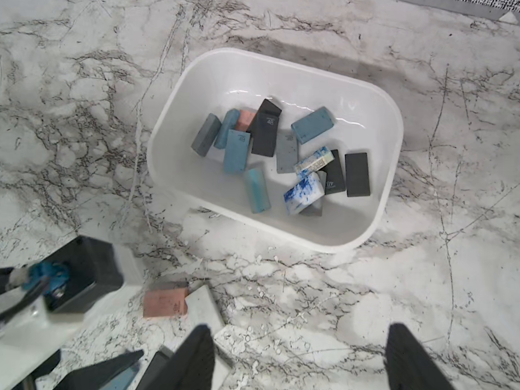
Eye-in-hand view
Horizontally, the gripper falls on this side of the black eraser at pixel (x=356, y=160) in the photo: left
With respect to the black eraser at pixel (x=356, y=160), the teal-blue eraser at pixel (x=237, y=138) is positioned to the left in the frame.
